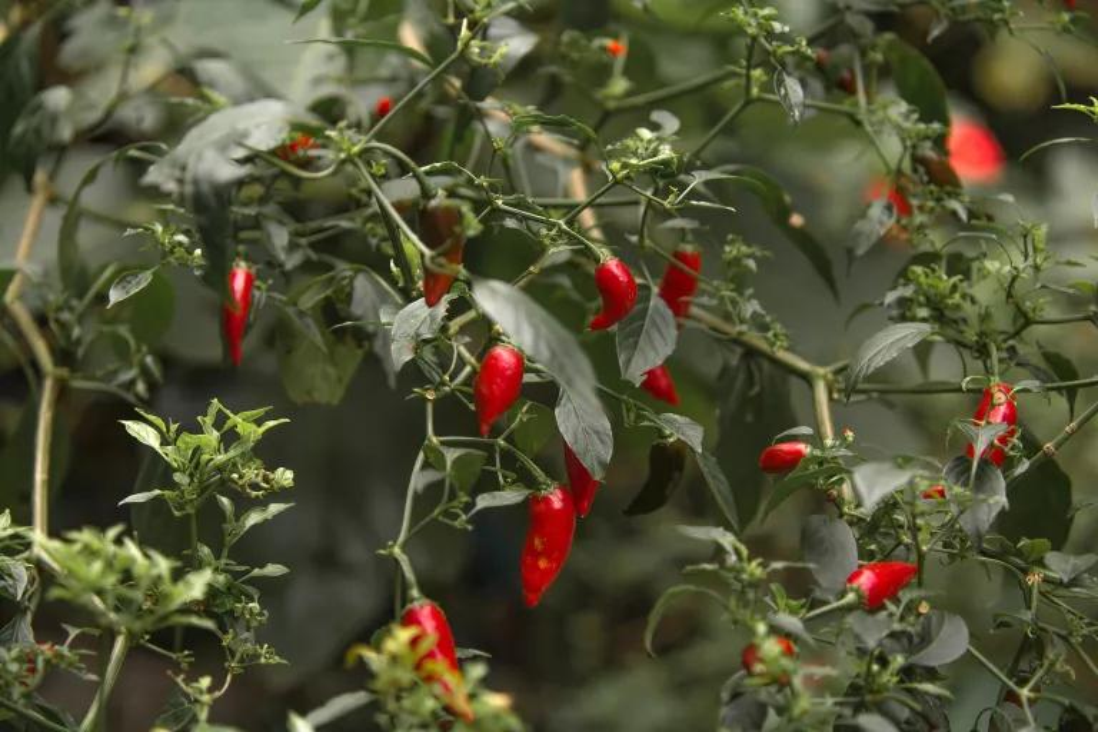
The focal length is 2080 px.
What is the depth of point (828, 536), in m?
0.601
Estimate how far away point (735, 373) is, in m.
0.778
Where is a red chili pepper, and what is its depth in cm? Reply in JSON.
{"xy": [546, 542], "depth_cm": 62.7}
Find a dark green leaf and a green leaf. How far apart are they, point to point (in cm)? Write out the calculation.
Dark green leaf: pixel (645, 336), depth ~ 64.4 cm
Green leaf: pixel (558, 365), depth ~ 49.8 cm
Offset in the image plane ~ 2.9 cm
Depth offset = 64.4 - 49.8 = 14.6 cm
Straight-line distance = sqrt(offset in the image plane**2 + depth offset**2) = sqrt(2.9**2 + 14.6**2) = 14.9 cm
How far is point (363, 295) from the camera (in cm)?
70.9
